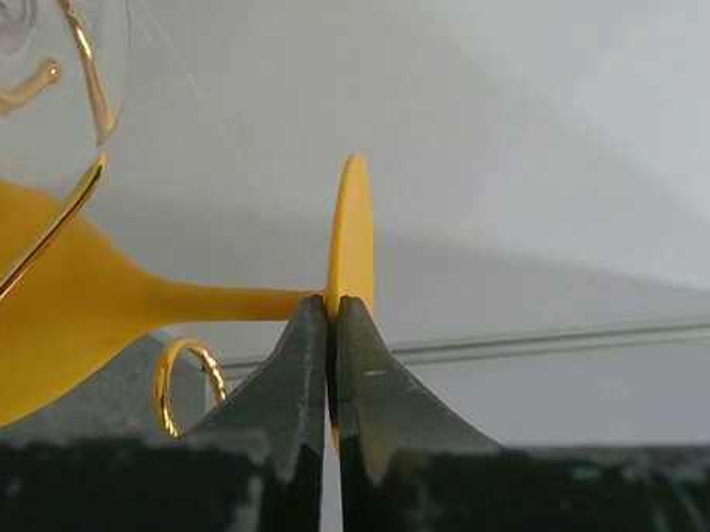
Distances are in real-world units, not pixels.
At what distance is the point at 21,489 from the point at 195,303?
132 millimetres

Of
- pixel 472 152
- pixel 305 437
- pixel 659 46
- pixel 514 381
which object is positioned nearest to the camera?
pixel 305 437

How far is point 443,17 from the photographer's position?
0.446 meters

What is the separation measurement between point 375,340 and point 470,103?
445 mm

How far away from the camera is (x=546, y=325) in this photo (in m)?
0.991

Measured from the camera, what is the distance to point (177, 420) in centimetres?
93.1

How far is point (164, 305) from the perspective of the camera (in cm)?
16.1

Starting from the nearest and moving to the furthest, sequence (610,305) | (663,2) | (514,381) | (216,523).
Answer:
1. (216,523)
2. (663,2)
3. (610,305)
4. (514,381)

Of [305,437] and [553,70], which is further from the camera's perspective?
[553,70]

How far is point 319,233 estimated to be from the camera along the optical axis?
0.713m

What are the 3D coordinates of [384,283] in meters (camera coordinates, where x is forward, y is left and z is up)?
(0.836, -0.036, -0.020)

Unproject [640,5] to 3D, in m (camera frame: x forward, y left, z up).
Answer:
(0.443, -0.192, 0.175)

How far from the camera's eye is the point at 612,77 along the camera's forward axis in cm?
50.8

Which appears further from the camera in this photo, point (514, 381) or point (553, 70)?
point (514, 381)

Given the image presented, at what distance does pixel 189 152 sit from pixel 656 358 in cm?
74.9

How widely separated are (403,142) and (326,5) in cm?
16.8

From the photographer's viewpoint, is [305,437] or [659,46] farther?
[659,46]

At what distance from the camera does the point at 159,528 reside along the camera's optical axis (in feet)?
0.103

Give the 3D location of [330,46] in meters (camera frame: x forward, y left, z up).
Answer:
(0.462, 0.018, 0.154)

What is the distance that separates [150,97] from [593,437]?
2.517 ft

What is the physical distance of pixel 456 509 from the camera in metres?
0.032

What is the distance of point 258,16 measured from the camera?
0.434 m

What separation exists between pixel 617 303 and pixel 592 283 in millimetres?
86
